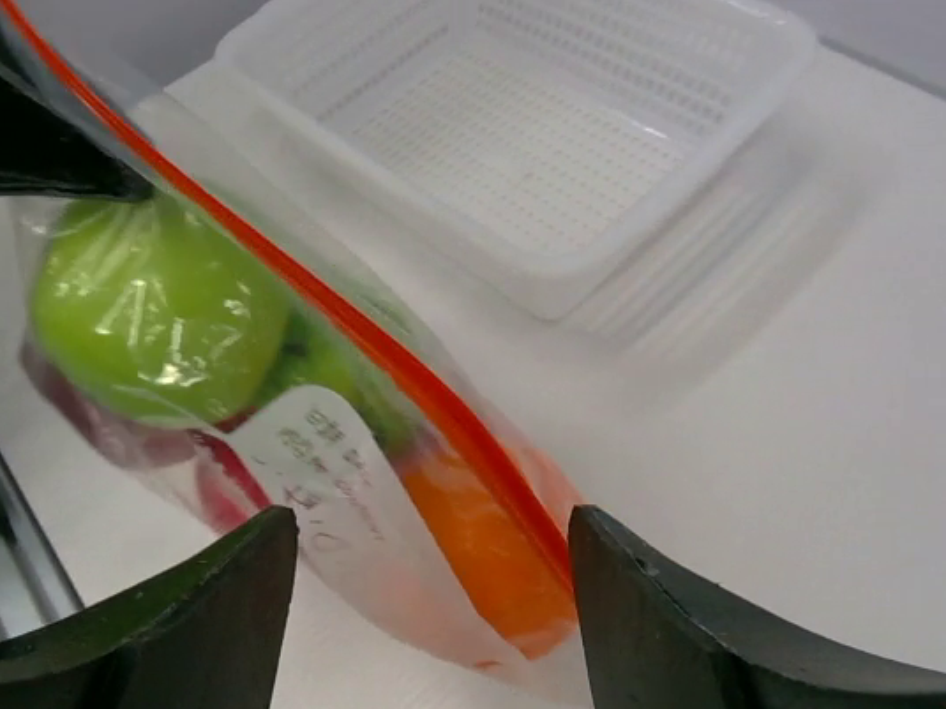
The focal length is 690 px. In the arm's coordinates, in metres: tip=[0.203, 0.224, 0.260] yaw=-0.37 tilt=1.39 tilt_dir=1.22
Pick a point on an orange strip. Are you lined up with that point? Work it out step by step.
Orange strip: pixel (431, 394)
Spot straight below the gripper: (457, 604)
Error right in the picture: about -0.001 m
Error up in the picture: about 0.036 m
Picture right, in the arm's axes = (cos(yaw), sin(yaw)) = (cos(-0.37), sin(-0.37)) = (0.932, -0.362)
Picture up, in the arm's axes = (-sin(yaw), cos(yaw)) = (0.362, 0.932)
Move = error right * picture right + error up * picture up = -0.001 * (0.932, -0.362) + 0.036 * (0.362, 0.932) = (0.012, 0.034) m
Goal = tip + move = (0.203, 0.224) + (0.012, 0.034) = (0.215, 0.258) m
Length of the move = sqrt(0.012^2 + 0.034^2) = 0.036 m
Lined up (within 0.02 m)? 0.036 >= 0.02, so no
